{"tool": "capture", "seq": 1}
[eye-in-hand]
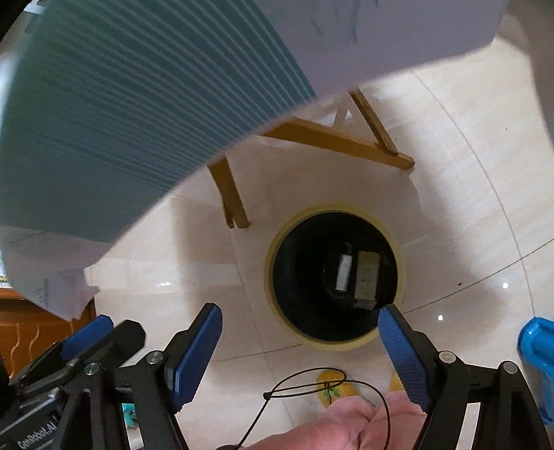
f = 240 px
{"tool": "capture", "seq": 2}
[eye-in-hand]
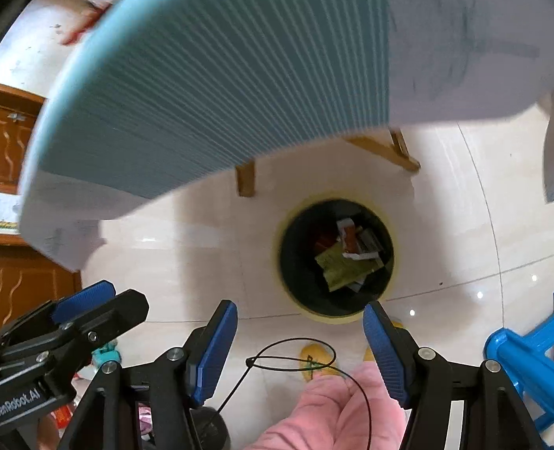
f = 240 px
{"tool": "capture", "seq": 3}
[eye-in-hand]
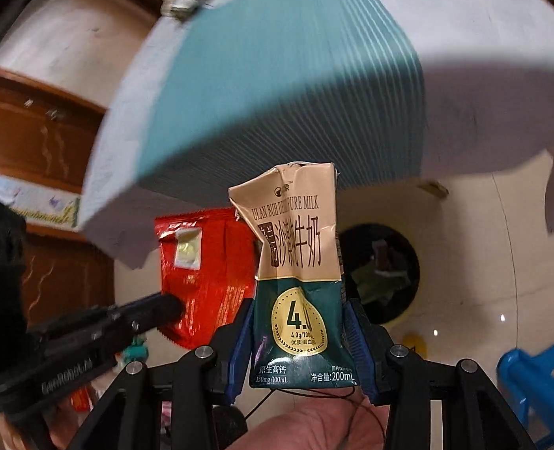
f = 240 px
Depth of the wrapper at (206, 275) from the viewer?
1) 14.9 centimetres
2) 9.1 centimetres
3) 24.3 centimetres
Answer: 1
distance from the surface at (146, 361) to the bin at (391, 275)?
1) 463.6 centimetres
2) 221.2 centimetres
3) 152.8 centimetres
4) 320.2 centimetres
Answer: 3
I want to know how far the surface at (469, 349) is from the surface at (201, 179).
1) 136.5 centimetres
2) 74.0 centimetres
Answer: 2
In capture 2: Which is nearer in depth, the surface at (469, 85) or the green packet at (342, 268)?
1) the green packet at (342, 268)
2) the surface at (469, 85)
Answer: 2
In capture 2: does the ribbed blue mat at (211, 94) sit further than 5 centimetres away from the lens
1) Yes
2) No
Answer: 1
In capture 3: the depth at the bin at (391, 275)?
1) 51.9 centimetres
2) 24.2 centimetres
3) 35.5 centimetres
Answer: 1
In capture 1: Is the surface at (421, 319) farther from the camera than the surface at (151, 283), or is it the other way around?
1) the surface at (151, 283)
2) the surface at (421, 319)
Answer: 1
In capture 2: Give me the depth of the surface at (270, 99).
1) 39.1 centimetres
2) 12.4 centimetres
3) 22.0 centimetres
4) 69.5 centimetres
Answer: 2
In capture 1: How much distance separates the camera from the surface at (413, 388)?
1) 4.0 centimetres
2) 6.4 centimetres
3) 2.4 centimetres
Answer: 2
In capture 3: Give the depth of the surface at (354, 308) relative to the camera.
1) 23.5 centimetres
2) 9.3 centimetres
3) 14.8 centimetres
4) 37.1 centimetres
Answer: 2
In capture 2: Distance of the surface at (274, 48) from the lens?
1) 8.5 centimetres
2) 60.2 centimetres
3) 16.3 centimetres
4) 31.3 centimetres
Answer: 1
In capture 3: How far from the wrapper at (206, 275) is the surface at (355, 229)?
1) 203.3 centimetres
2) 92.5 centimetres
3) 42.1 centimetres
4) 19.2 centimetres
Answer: 3
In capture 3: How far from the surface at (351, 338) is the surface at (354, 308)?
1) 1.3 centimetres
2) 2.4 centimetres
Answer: 1
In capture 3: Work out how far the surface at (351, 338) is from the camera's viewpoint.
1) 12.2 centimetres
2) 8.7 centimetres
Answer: 2
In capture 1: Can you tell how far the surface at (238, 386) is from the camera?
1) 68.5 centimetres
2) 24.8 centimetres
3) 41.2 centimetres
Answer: 1
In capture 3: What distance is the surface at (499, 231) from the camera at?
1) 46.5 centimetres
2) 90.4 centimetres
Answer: 1
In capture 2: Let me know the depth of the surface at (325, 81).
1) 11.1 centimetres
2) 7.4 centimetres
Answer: 1
